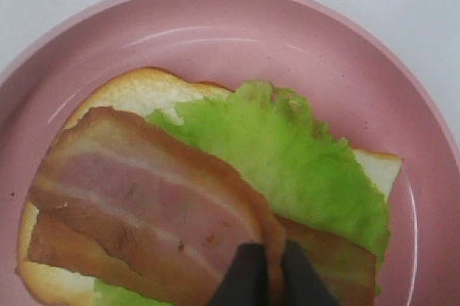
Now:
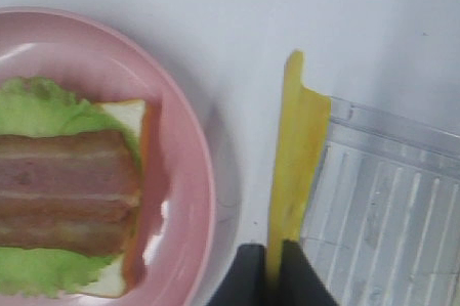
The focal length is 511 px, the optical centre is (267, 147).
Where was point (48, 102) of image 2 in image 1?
[291, 126]
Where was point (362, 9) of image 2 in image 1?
out of view
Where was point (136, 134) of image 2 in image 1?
[385, 198]
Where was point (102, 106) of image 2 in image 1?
[354, 152]
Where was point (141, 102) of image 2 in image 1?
[398, 162]
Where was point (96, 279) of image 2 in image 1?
out of view
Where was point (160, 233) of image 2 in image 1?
out of view
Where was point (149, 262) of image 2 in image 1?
out of view
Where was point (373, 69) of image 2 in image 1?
out of view
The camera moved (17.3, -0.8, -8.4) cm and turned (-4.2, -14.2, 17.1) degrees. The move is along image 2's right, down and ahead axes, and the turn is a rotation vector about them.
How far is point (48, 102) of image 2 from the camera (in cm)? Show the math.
Match in image 1: (291, 126)
Lens distortion: small
Without the rotation = (291, 126) rotated by (4.2, 14.2, -17.1) degrees = (407, 61)
Disparity in x = 407 - 48 = 359 px
Pixels from centre = 407 - 267 = 140 px
Depth = (focal length * move right - pixels from centre * move ahead) / disparity = (511 * 17.3 - 140 * (-8.4)) / 359 = (8840.3 - (-1176)) / 359 = 10016.3 / 359 = 27.9 cm
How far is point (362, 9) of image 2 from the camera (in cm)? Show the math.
Match in image 1: out of view, so can't triangulate
Estimated depth: about 30.8 cm
